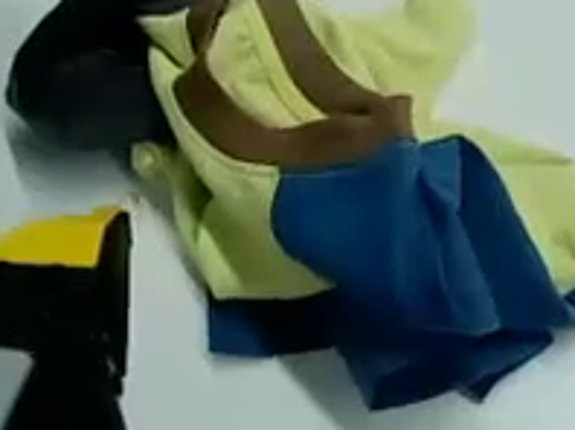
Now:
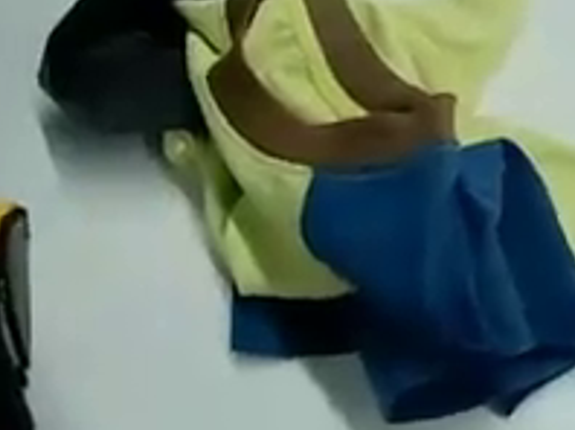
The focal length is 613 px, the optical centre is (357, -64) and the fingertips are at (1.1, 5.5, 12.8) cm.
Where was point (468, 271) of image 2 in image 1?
[436, 258]
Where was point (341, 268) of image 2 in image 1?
[315, 265]
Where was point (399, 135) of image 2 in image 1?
[359, 135]
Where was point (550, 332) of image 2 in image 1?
[516, 316]
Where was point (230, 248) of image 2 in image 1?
[203, 254]
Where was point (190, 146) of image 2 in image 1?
[157, 158]
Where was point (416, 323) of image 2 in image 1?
[388, 311]
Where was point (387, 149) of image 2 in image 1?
[349, 150]
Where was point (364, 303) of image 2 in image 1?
[340, 297]
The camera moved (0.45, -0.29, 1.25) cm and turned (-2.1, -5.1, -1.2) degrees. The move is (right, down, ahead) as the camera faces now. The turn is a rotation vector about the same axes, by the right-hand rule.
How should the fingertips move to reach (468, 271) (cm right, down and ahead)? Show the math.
Match in image 1: (436, 258)
Lens distortion: too large to triangulate
Depth ≈ 14.8 cm
Right of the camera ≈ 3.0 cm
Down from the camera ≈ 9.2 cm
Offset = (right, down, depth) − fingertips = (3.0, 9.2, 14.8) − (1.1, 5.5, 12.8) = (1.9, 3.7, 2.0) cm
Between the fingers? no
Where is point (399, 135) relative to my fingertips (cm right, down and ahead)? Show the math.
Match in image 1: (359, 135)
Lens distortion: small
Corrected for the turn = (359, 135) rotated by (2.1, 5.1, 1.2) degrees = (409, 112)
Parallax in y = 112 − 135 = -23 px
Pixels from centre = 112 − (-64) = 176 px
Depth = (focal length × move down − pixels from centre × move ahead) / parallax = (613 × (-0.29) − 176 × 1.25) / (-23) = (-177.77 − 220) / (-23) = -397.77 / (-23) = 17.3 cm
Right of the camera ≈ 1.2 cm
Down from the camera ≈ 5.8 cm
Offset = (right, down, depth) − fingertips = (1.2, 5.8, 17.3) − (1.1, 5.5, 12.8) = (0.1, 0.3, 4.5) cm
Between the fingers? no
